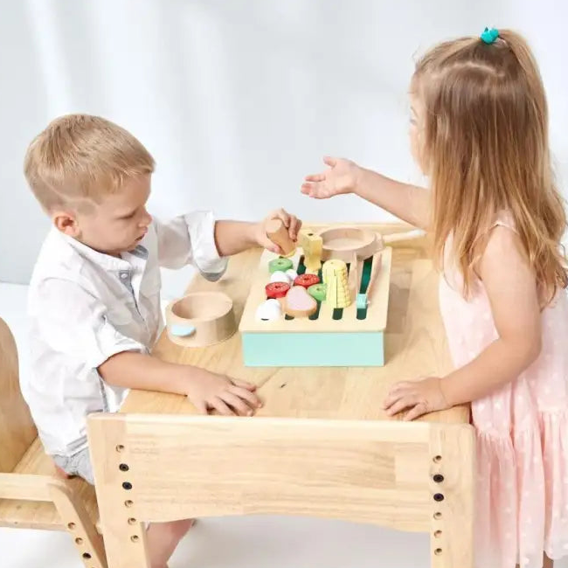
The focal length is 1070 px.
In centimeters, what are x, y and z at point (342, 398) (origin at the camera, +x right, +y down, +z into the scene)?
(8, 15, 139)

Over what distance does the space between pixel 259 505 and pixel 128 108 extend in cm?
134

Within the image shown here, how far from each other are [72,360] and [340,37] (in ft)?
3.30

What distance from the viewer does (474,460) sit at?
1285mm

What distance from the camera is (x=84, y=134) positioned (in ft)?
4.95

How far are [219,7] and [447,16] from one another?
1.63ft

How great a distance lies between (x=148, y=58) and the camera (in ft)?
7.89

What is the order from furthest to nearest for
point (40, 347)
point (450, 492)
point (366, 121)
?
point (366, 121), point (40, 347), point (450, 492)

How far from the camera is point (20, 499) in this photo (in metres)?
1.58

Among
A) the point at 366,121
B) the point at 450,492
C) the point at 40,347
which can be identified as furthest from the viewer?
the point at 366,121

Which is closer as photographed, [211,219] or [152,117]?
[211,219]

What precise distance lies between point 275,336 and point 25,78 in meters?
1.36

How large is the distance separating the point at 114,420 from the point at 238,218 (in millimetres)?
1228

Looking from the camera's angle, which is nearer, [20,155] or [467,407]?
[467,407]

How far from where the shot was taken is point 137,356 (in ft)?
4.79

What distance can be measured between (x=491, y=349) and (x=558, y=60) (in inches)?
37.4

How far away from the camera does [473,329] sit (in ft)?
4.74

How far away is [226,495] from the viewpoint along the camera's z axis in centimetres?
137

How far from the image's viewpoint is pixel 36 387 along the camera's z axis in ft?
5.27

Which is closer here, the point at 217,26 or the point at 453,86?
the point at 453,86

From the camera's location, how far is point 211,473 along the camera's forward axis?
4.47ft

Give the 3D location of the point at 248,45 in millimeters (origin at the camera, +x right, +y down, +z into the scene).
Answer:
(-76, -517, 2324)

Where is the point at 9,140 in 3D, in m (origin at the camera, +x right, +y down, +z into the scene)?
(-0.67, -0.35, 2.65)
